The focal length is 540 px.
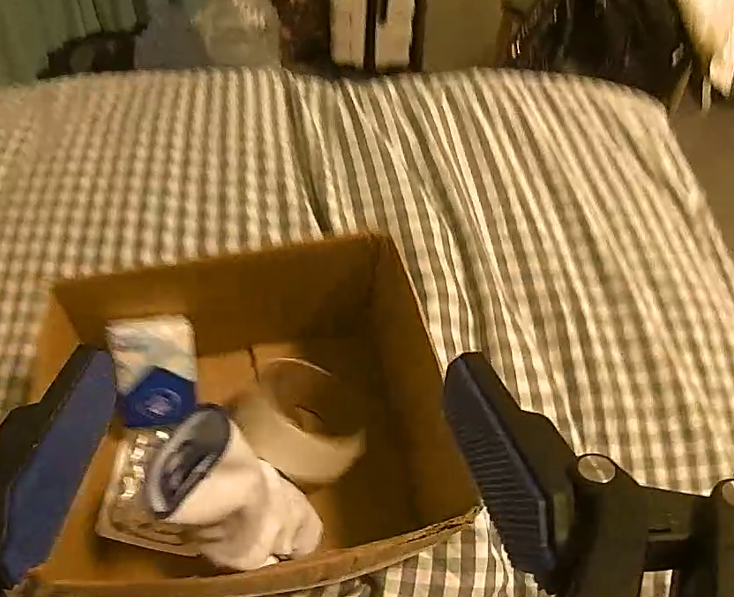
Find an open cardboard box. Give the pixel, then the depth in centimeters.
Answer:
[397,317], 34.2 centimeters

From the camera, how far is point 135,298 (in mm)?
322

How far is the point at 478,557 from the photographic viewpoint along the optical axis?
322 mm

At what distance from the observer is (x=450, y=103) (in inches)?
22.58

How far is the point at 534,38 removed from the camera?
43.67 inches

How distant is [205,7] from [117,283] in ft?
4.549

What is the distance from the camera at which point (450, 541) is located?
33.0 centimetres

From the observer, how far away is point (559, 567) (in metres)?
0.079

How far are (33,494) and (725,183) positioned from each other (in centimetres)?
210.7

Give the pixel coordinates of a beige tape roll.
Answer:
[309, 423]

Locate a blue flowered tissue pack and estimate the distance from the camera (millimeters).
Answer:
(154, 370), 331 millimeters

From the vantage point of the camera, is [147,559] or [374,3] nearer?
[147,559]

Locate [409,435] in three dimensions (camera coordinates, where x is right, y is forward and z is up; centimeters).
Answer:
(2.9, 33.8, -8.7)

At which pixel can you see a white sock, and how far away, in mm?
(247, 494), 248 mm

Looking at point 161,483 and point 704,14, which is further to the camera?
point 704,14

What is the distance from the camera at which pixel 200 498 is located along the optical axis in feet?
0.738

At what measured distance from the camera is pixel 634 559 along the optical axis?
7.2 cm

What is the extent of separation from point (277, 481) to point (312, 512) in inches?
1.73

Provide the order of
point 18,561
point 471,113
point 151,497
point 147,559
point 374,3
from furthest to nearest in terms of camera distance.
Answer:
1. point 374,3
2. point 471,113
3. point 147,559
4. point 151,497
5. point 18,561

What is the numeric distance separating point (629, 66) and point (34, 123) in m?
1.124

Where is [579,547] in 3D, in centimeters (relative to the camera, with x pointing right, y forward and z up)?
(3.6, 7.9, -4.2)
